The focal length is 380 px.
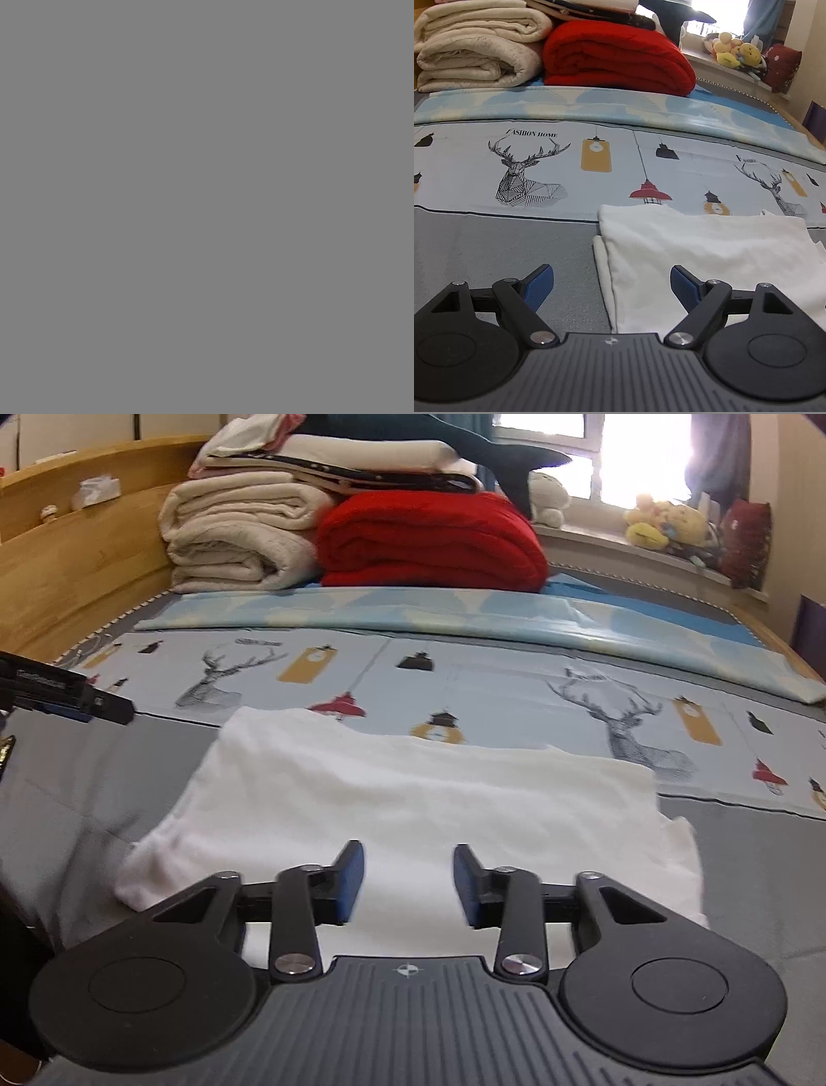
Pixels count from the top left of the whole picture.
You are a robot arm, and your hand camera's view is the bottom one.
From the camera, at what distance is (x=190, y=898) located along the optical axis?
2.97 inches

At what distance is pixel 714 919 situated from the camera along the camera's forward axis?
23.6 cm

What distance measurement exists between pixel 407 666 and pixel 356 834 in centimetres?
33.3

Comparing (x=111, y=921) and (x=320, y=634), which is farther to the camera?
(x=320, y=634)

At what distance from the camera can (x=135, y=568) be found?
34.61 inches

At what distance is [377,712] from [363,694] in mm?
49

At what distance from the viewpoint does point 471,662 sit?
57.7 centimetres

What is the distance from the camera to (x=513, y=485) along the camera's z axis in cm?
81.3

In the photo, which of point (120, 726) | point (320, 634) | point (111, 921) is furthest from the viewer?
point (320, 634)

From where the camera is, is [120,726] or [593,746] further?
[120,726]

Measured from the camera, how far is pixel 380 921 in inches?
10.30

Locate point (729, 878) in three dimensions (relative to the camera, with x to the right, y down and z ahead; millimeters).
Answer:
(302, 109, 263)

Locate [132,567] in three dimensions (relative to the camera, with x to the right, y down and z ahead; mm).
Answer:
(-870, -612, 870)

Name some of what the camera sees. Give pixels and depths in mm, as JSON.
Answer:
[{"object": "light blue folded cover", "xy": [464, 614], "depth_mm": 720}, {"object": "cream blanket", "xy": [232, 537], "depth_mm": 835}, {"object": "red blanket", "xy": [428, 537], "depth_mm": 770}]

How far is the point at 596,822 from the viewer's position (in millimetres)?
304

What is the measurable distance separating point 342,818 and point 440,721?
19.4cm

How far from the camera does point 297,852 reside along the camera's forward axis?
0.294m

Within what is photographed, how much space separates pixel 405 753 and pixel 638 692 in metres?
0.388
